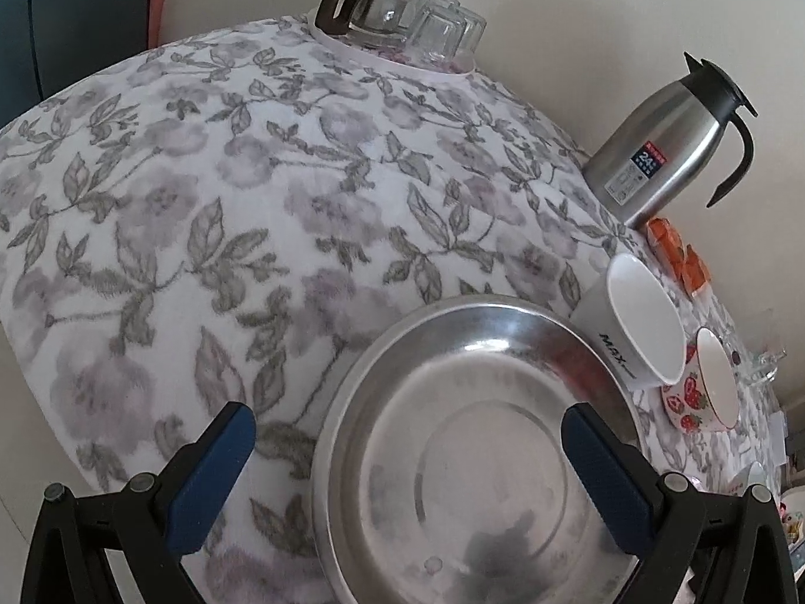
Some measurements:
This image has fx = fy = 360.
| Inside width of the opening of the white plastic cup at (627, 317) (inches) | 4.2 in |
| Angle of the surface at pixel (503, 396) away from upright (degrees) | 90 deg |
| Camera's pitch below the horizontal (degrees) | 54 deg |
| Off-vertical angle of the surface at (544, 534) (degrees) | 90 deg |
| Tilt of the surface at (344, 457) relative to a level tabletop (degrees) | 60 deg |
